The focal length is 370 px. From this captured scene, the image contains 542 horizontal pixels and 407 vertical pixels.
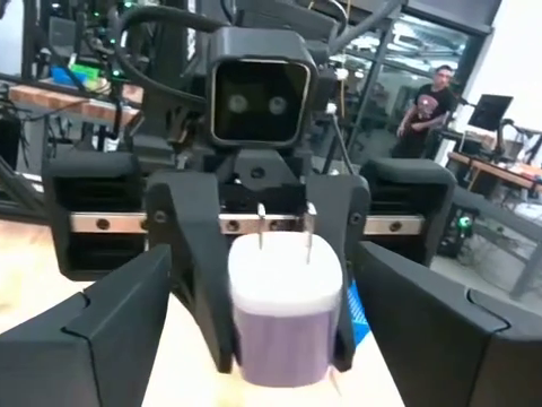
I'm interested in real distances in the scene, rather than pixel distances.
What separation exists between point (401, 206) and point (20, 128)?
164.1 centimetres

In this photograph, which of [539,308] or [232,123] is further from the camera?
[539,308]

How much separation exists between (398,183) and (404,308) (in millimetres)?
104

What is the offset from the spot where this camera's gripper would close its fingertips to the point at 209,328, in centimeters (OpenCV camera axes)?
(-2.0, 2.2, 0.5)

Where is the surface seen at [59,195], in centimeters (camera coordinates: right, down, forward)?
(-9.2, -0.4, 15.1)

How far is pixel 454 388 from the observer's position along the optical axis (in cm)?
7.1

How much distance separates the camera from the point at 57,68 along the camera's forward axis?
4.951ft

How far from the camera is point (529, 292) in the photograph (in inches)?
119.22

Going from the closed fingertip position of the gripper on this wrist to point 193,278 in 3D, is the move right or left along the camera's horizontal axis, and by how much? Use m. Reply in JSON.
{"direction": "left", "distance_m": 0.030}

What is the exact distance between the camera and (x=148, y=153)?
454 millimetres

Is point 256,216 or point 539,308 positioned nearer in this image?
point 256,216

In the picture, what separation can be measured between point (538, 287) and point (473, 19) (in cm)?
373.3

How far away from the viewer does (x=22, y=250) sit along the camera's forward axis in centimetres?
42.8

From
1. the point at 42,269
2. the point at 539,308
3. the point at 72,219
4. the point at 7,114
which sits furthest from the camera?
the point at 539,308

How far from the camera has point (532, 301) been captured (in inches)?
115.30

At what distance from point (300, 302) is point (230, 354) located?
31 millimetres

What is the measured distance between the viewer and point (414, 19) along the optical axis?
16.298 ft

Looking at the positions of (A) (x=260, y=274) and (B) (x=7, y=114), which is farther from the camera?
(B) (x=7, y=114)

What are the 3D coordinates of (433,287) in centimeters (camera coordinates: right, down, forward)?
(3.3, 1.7, 7.8)

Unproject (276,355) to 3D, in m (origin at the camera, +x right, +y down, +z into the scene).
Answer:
(0.001, 0.041, 0.099)

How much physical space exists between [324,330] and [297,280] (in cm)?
1.6

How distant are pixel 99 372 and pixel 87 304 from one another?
1.3 cm

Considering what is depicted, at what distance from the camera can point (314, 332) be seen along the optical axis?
0.098 metres

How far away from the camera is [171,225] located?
0.477ft

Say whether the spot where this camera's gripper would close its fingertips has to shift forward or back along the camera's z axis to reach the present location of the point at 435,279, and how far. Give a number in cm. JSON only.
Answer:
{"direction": "back", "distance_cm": 2.7}

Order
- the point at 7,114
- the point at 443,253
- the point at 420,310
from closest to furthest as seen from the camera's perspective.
the point at 420,310 → the point at 7,114 → the point at 443,253

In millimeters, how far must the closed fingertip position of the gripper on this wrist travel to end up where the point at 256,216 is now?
59
